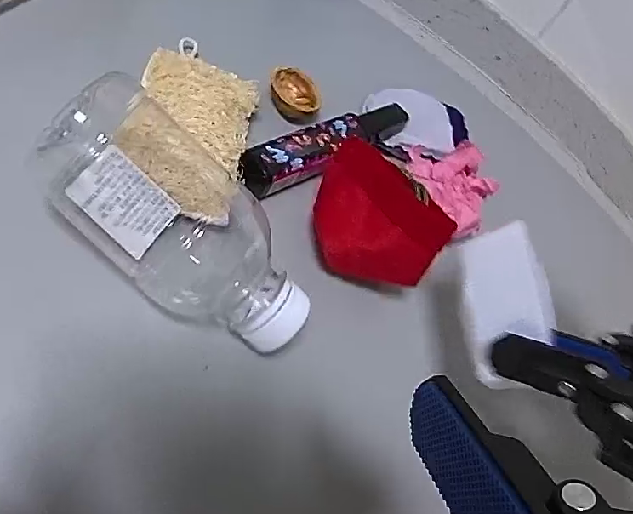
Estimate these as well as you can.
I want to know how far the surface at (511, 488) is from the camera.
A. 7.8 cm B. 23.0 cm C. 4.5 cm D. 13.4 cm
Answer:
A. 7.8 cm
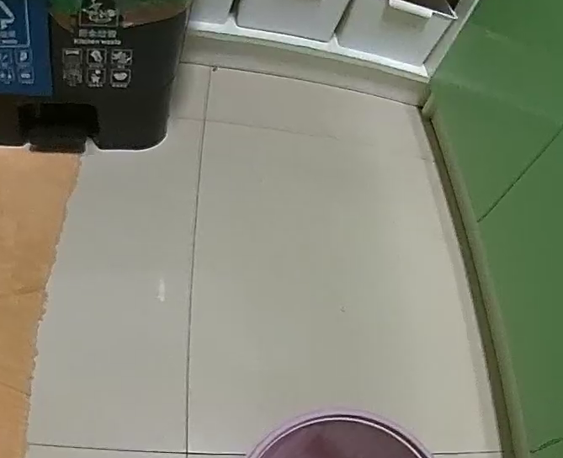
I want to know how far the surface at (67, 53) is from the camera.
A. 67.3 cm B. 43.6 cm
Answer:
A. 67.3 cm
